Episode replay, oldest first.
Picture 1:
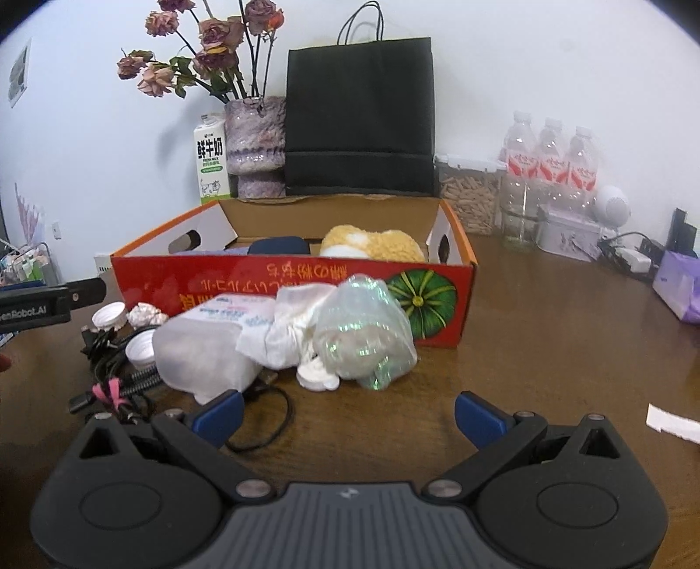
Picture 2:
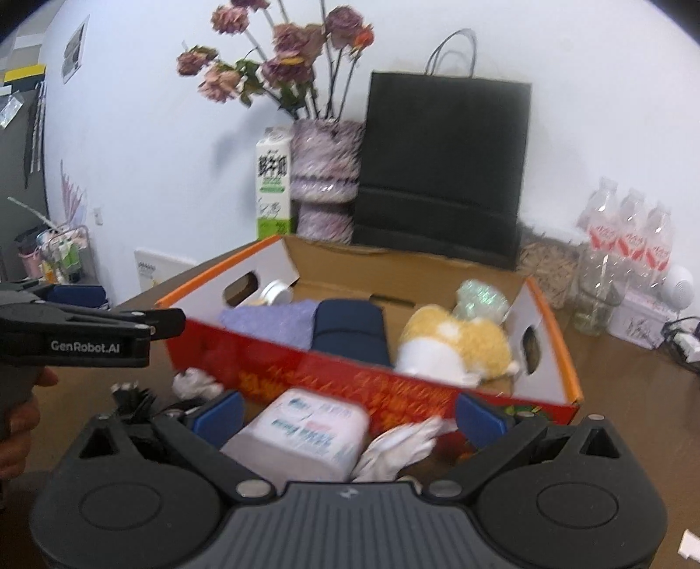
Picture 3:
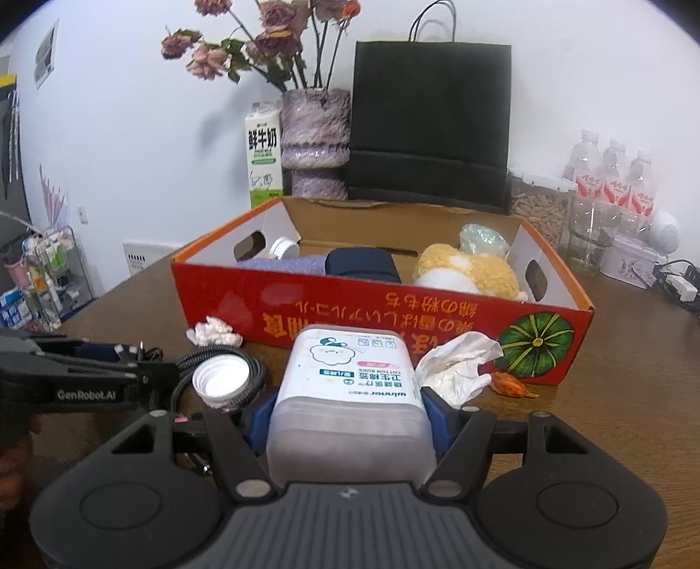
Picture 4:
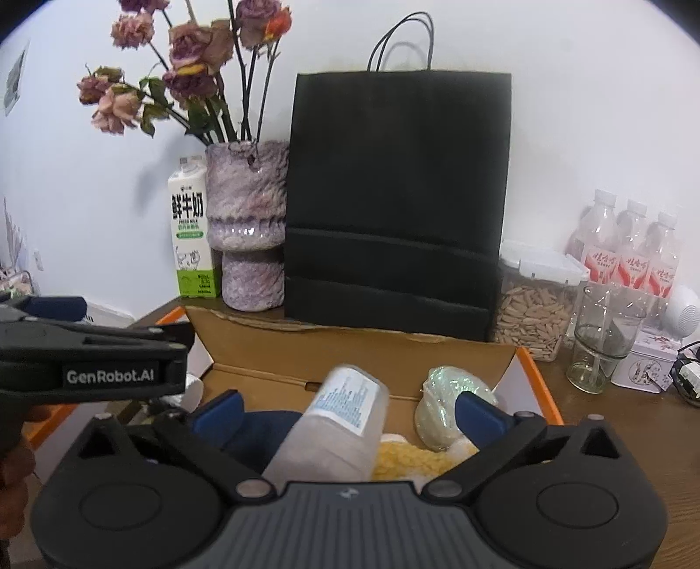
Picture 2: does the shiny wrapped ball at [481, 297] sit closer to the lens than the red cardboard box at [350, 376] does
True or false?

False

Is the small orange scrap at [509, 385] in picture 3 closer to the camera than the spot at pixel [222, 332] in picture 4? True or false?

True

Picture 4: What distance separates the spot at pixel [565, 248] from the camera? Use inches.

15.4 inches

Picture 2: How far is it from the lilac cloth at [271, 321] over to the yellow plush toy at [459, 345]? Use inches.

7.0 inches

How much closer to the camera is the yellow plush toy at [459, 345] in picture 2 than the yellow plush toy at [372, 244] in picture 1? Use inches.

1.7 inches

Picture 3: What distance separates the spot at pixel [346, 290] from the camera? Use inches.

8.3 inches

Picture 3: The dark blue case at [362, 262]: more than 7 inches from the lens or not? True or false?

True

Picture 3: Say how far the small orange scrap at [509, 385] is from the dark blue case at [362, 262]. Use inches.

7.1 inches

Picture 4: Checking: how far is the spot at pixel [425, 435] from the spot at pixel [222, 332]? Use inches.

8.3 inches

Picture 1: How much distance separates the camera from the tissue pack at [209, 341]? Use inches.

6.9 inches

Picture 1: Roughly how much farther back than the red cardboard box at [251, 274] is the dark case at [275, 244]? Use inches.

4.7 inches

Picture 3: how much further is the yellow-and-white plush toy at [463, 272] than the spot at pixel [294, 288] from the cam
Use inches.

1.6 inches

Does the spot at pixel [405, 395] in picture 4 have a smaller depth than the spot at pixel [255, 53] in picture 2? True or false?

True

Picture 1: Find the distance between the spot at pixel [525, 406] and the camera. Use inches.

7.5 inches

